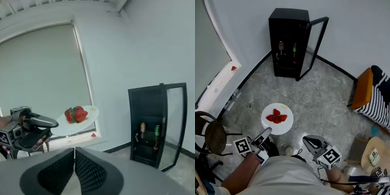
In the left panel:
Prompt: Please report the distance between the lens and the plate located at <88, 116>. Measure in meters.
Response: About 0.220m.

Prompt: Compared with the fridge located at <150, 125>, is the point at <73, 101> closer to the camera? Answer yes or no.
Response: No.

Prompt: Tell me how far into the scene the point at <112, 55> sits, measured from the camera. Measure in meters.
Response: About 1.411m.

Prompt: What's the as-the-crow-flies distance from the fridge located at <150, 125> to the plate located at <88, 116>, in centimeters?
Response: Around 115.8cm.

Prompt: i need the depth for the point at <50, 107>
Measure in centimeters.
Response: Roughly 124.5cm.

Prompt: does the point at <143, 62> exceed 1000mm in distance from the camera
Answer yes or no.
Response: Yes.

